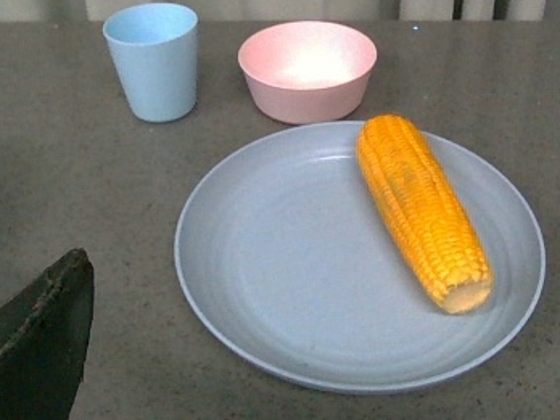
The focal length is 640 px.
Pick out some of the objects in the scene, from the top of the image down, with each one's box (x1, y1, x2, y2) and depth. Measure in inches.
light blue cup: [103, 3, 198, 122]; 19.6 in
pink bowl: [238, 21, 377, 124]; 23.9 in
yellow corn cob: [356, 114, 494, 314]; 15.5 in
gray plate: [175, 122, 546, 394]; 16.5 in

